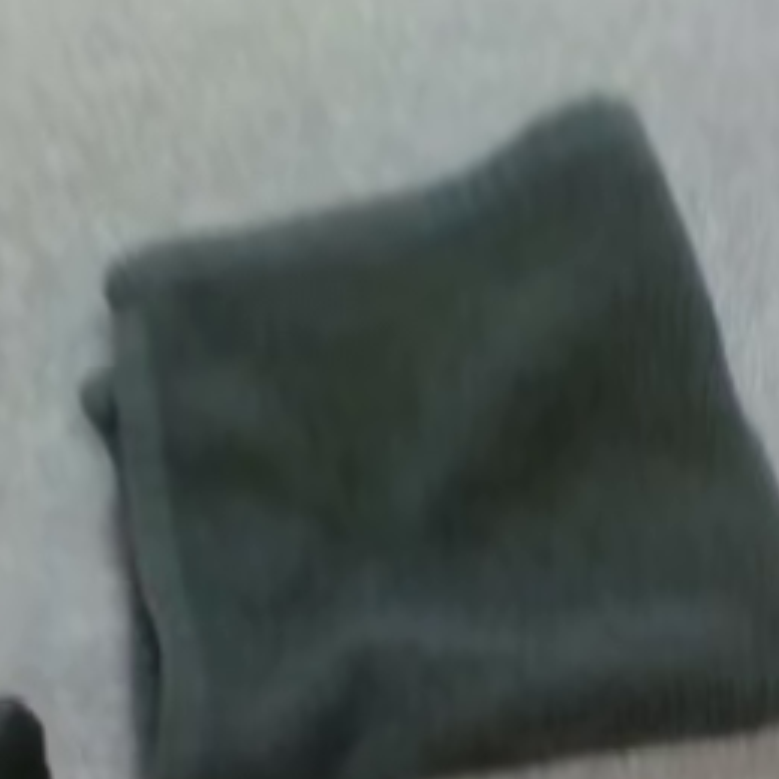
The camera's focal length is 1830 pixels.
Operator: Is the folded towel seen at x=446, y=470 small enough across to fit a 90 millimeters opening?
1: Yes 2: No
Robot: 2
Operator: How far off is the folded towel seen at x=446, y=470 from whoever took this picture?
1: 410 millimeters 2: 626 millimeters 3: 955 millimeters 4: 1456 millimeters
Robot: 1
